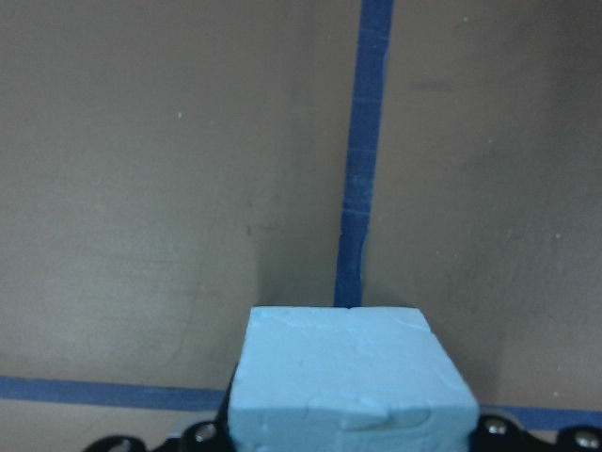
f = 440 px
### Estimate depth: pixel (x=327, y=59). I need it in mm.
141 millimeters.

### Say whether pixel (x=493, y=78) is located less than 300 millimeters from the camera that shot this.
Yes.

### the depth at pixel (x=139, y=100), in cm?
14.4 centimeters.

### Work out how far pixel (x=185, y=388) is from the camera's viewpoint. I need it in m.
0.168 meters.

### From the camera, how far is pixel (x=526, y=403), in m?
0.169 meters.

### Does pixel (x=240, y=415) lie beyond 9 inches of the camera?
No.

